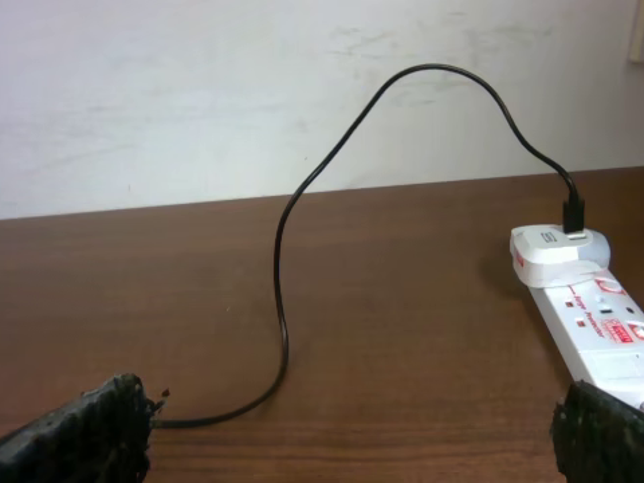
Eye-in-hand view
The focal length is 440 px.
[request] Measured from the camera, is the black plug farther than pixel [167, 240]? True or false?
[reply] False.
[request] What's the as-the-crow-flies distance from pixel [436, 318] to pixel [534, 218]?
[reply] 21.5 centimetres.
[request] Compare pixel [213, 319] with pixel [19, 144]: which one is closer to the camera?
[reply] Pixel [213, 319].
[request] Along the viewing direction, how far away is the socket at [603, 322]?
[reply] 29.1 centimetres.
